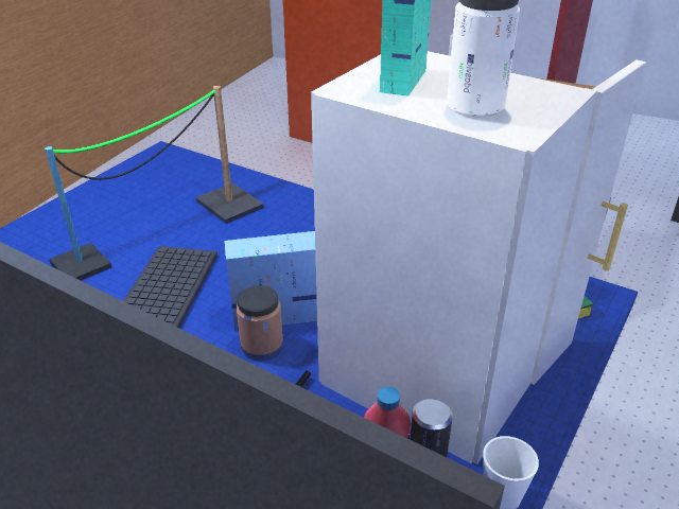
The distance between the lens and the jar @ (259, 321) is 1.126 m.
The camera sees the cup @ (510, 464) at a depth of 0.962 m.
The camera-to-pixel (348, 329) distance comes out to 1.024 m.
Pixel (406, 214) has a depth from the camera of 0.848 m.
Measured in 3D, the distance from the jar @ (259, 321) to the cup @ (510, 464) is 0.446 m.
